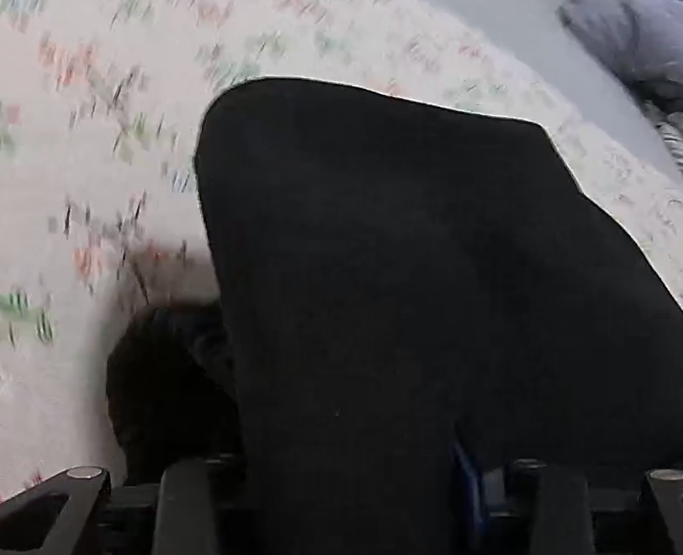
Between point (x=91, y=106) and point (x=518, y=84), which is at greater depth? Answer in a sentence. I'd go with point (x=518, y=84).
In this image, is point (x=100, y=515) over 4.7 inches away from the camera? no
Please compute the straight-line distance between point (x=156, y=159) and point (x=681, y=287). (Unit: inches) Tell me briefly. ~18 inches
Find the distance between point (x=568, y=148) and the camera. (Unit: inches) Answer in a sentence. It's roughly 21 inches from the lens.
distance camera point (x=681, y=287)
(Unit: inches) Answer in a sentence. I'd estimate 19 inches.
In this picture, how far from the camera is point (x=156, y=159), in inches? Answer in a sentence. The depth is 9 inches.
